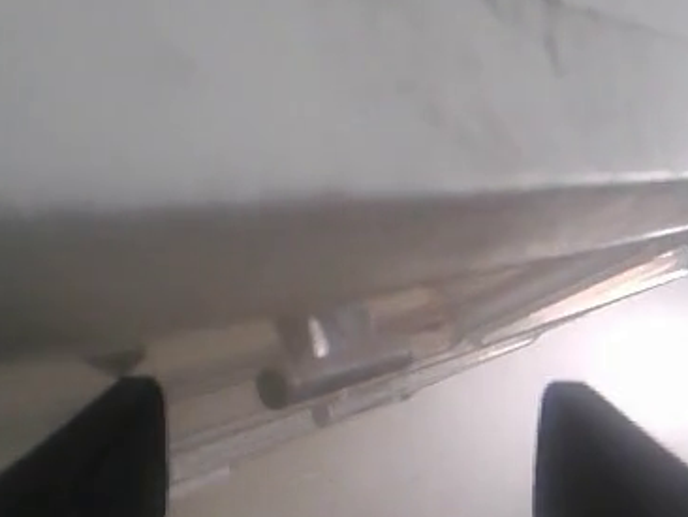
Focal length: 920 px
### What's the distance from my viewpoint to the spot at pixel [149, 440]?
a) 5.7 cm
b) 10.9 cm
b) 10.9 cm

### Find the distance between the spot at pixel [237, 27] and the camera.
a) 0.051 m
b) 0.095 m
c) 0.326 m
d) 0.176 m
a) 0.051 m

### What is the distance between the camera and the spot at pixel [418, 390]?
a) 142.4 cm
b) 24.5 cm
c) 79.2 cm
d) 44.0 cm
d) 44.0 cm

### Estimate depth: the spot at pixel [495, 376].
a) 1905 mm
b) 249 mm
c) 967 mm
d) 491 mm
d) 491 mm

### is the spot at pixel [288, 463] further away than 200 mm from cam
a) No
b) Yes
b) Yes

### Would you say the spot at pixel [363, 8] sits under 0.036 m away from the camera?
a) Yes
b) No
b) No

